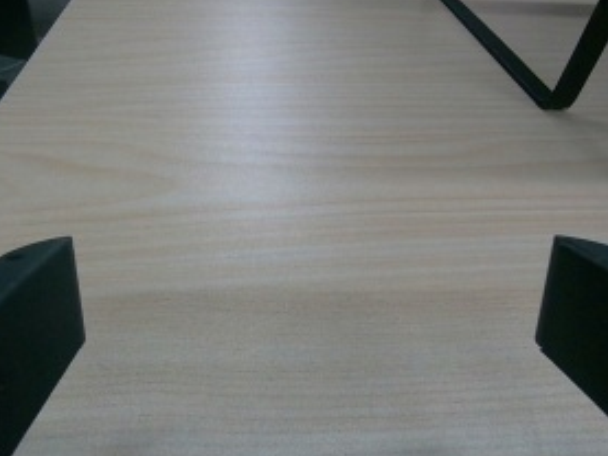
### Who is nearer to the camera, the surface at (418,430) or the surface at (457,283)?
The surface at (418,430).

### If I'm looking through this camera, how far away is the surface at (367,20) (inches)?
16 inches.

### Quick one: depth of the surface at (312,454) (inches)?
5 inches.

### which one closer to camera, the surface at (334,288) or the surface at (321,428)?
The surface at (321,428).

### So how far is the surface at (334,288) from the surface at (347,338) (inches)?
1 inch.

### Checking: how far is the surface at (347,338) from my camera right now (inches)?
7 inches.

